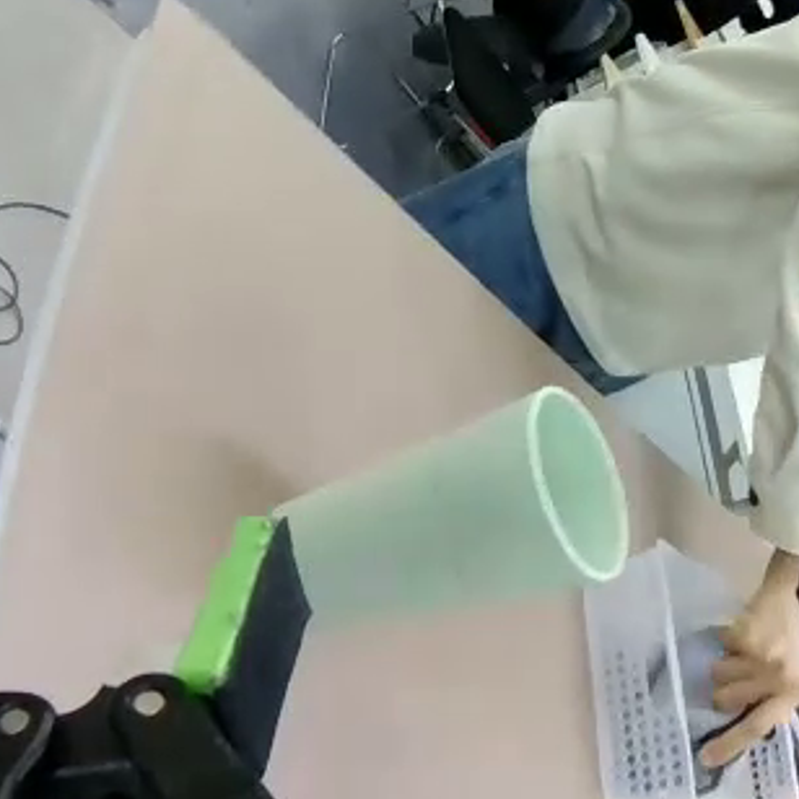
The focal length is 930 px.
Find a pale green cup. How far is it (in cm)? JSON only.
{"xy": [507, 509], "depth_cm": 37.0}
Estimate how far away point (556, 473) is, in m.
0.442
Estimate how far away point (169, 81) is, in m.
0.517
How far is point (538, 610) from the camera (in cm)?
64.9
